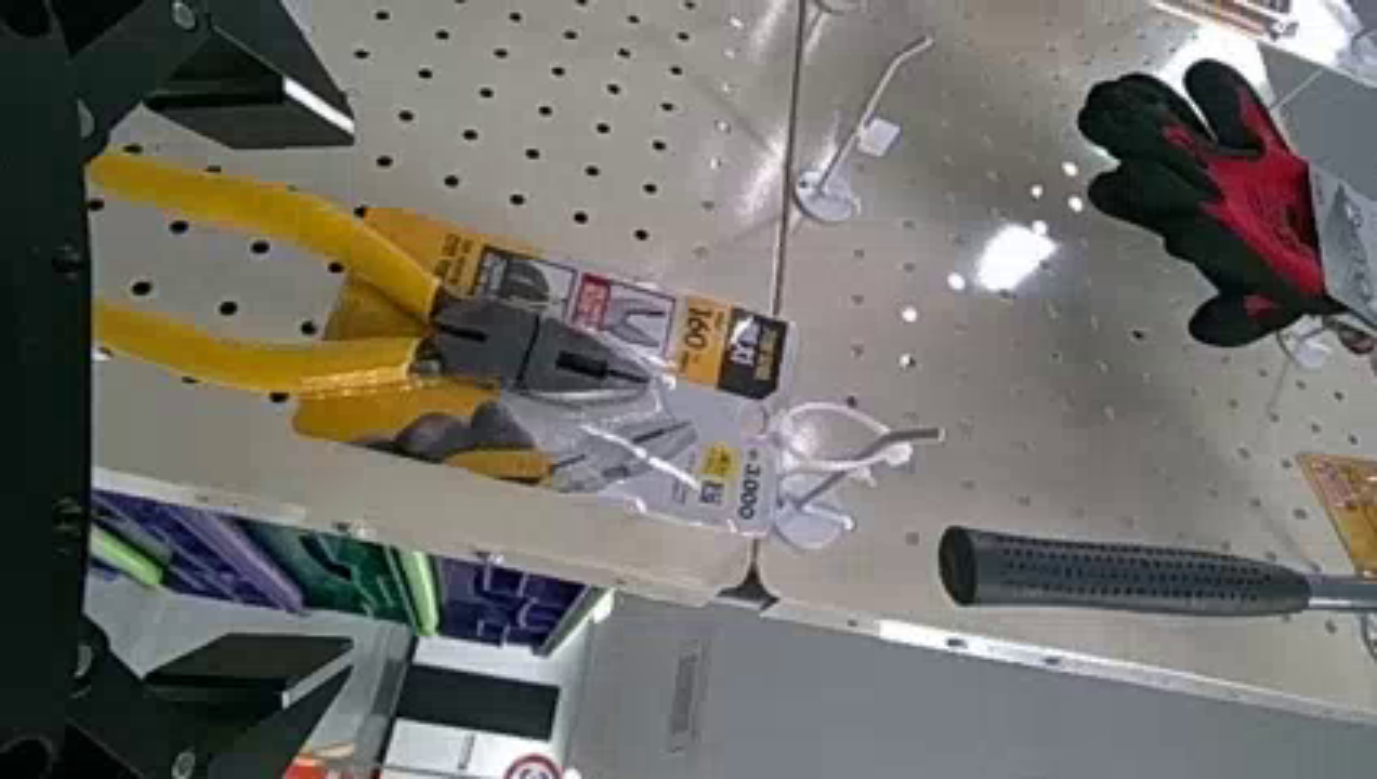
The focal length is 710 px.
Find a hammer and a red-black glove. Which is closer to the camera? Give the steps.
Hammer: at (1138, 576), depth: about 22.8 cm
Red-black glove: at (1219, 180), depth: about 31.4 cm
Compare the depths: 22.8 < 31.4
Closer to the camera: hammer
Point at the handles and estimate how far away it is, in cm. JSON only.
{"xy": [326, 384], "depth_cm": 17.9}
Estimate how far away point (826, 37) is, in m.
0.429
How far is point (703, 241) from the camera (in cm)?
33.4
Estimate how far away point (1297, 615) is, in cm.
34.2
